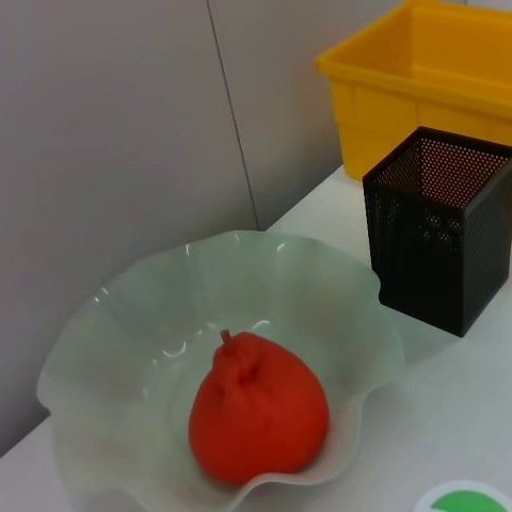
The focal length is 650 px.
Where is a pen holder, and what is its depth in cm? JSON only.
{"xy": [448, 223], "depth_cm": 37.9}
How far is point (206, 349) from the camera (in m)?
0.456
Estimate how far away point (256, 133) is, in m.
0.558
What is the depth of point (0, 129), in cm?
38.0
